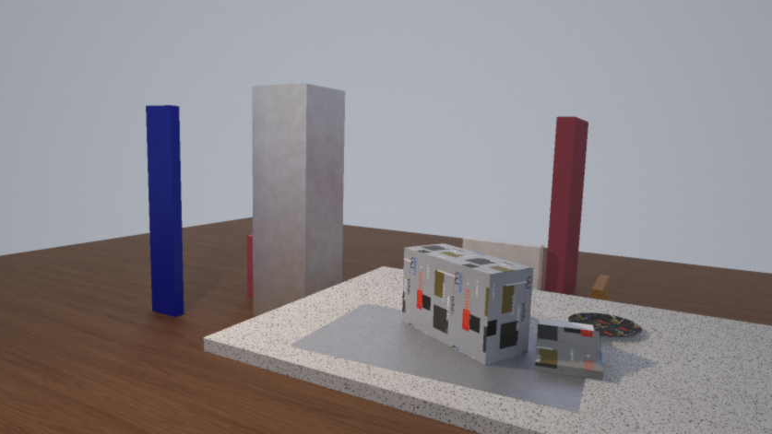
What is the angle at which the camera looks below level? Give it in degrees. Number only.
8
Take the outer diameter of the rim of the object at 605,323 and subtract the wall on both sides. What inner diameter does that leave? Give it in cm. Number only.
14.1
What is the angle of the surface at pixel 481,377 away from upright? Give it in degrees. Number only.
90
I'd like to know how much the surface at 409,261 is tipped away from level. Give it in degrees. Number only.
90
